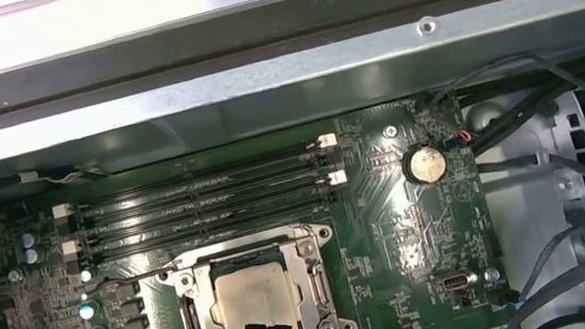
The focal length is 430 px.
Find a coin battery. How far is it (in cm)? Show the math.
Position in the image: (425, 164)
Edge pixels: (402, 163), (447, 163)
Size in the image = 447 − 402 = 45 px
Physical size ≈ 2.5 cm
Distance from the camera = focal length × physical size ÷ size in the image = 430 × 2.5 ÷ 45 = 23.9 cm
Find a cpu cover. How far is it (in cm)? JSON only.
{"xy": [191, 314], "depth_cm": 23.8}
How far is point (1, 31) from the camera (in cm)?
27.0
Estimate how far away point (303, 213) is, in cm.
24.3
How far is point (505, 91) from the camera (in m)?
0.261
